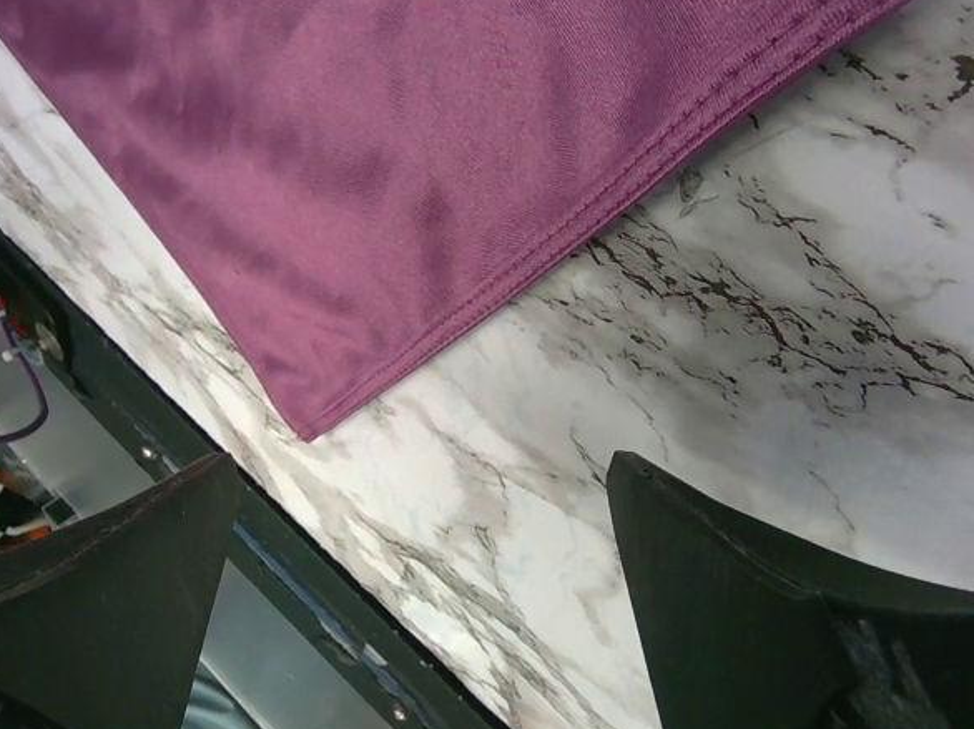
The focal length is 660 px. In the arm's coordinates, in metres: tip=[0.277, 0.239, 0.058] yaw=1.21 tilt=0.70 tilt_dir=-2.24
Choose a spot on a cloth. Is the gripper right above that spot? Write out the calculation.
Cloth: pixel (363, 158)
Spot straight below the gripper: (529, 371)
Gap right in the image ≈ -0.055 m
Gap up in the image ≈ 0.047 m
Image right, in the arm's axes = (cos(yaw), sin(yaw)) = (cos(1.21), sin(1.21)) = (0.353, 0.936)
Image up, in the arm's axes = (-sin(yaw), cos(yaw)) = (-0.936, 0.353)
Move = gap right × image right + gap up × image up = -0.055 × (0.353, 0.936) + 0.047 × (-0.936, 0.353) = (-0.063, -0.035) m
New position = tip + move = (0.277, 0.239) + (-0.063, -0.035) = (0.214, 0.204) m
Length of the move = √((-0.063)² + (-0.035)²) = 0.072 m
Lined up (within 0.02 m)? 0.072 ≥ 0.02, so no
